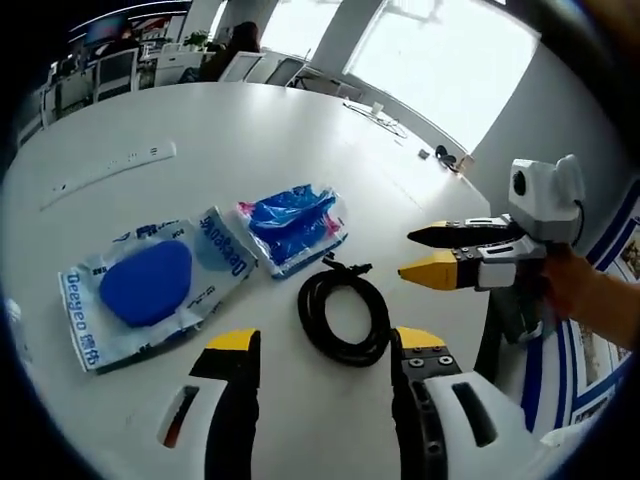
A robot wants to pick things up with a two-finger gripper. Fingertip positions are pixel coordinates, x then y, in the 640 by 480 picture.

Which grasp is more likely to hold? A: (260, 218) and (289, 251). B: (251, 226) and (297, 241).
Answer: A

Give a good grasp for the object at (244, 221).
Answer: [[258, 215], [300, 251]]

